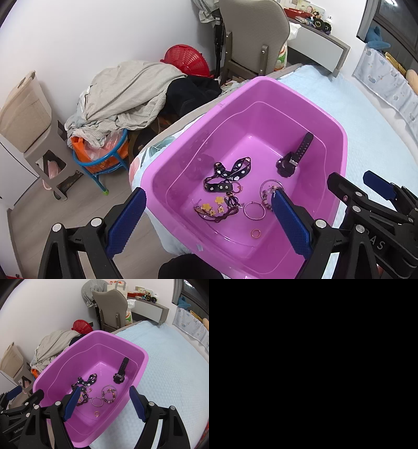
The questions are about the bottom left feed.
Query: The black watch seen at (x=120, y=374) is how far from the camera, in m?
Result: 0.331 m
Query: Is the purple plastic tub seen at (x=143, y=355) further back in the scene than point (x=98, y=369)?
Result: No
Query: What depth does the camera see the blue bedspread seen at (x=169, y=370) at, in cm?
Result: 39.4 cm
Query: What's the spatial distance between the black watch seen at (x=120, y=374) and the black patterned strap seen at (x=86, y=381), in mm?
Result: 164 mm
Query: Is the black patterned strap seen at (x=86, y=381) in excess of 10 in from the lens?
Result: Yes
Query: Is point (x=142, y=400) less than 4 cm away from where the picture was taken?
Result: No
